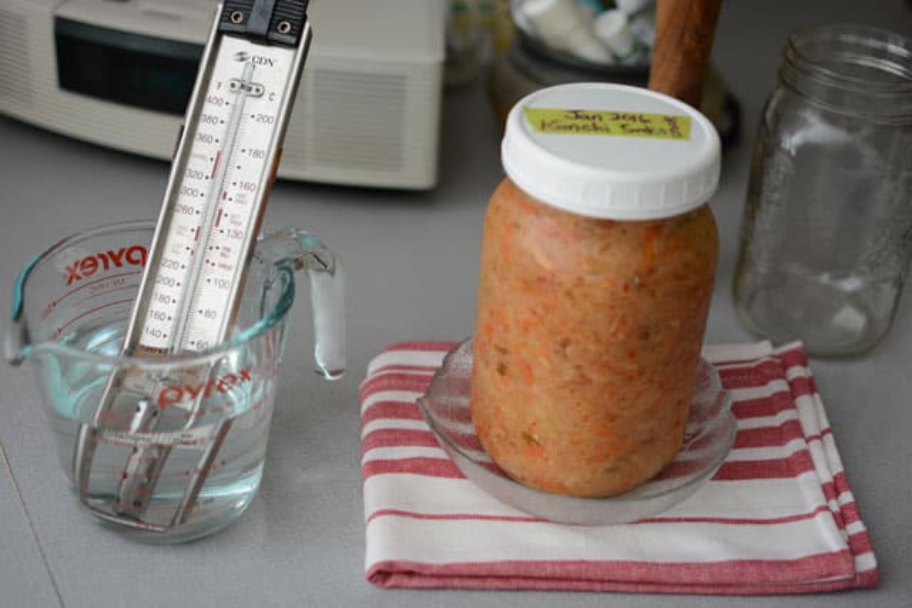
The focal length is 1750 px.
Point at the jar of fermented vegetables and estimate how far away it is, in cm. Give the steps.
Pixel: (593, 288)
Opposite edges: (567, 493), (619, 86)
Apparent size = √((619 - 567)² + (493 - 86)²) = 410 px
Actual size ≈ 17.0 cm
Depth = focal length × actual size / apparent size = 1750 × 17.0 / 410 = 72.6 cm
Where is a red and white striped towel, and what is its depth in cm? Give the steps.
Pixel: (664, 551)
Opposite edges: (365, 496), (857, 509)
Apparent size = √((857 - 365)² + (509 - 496)²) = 492 px
Actual size ≈ 21.7 cm
Depth = focal length × actual size / apparent size = 1750 × 21.7 / 492 = 77.2 cm
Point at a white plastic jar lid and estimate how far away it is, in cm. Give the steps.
Pixel: (610, 151)
Opposite edges: (505, 137), (718, 165)
Apparent size = √((718 - 505)² + (165 - 137)²) = 215 px
Actual size ≈ 8.7 cm
Depth = focal length × actual size / apparent size = 1750 × 8.7 / 215 = 70.8 cm
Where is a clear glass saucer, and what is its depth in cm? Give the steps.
Pixel: (569, 507)
Opposite edges: (432, 430), (720, 464)
Apparent size = √((720 - 432)² + (464 - 430)²) = 290 px
Actual size ≈ 13.1 cm
Depth = focal length × actual size / apparent size = 1750 × 13.1 / 290 = 79.1 cm
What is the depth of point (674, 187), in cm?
68.9
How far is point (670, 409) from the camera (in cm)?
75.8
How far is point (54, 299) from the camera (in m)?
0.77
